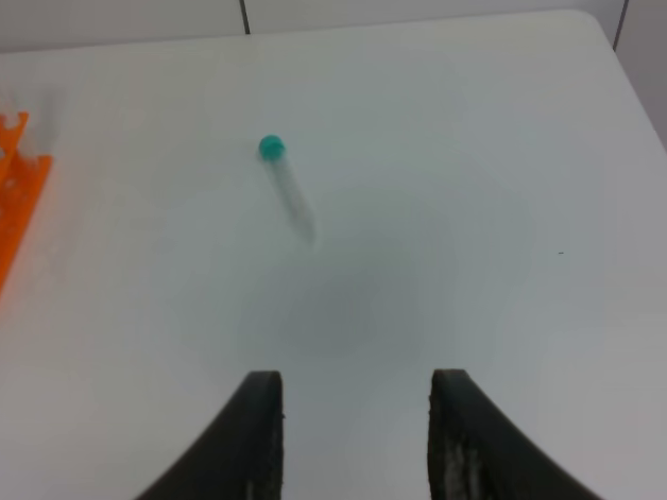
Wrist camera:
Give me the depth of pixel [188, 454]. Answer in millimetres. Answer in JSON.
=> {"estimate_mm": 89}
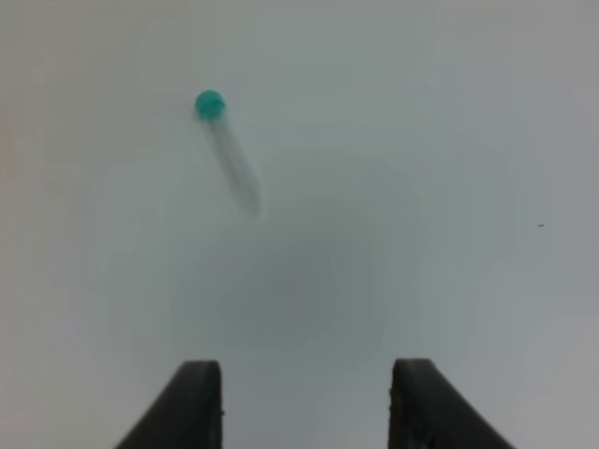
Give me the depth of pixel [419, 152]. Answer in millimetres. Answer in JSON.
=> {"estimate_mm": 533}
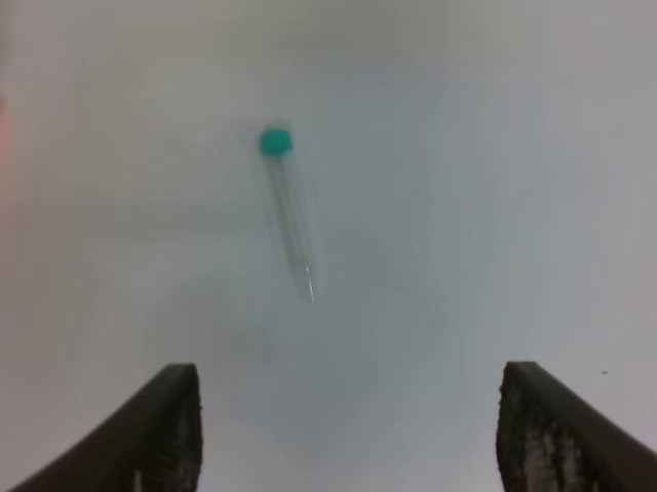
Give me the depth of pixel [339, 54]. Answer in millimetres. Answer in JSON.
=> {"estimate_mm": 461}
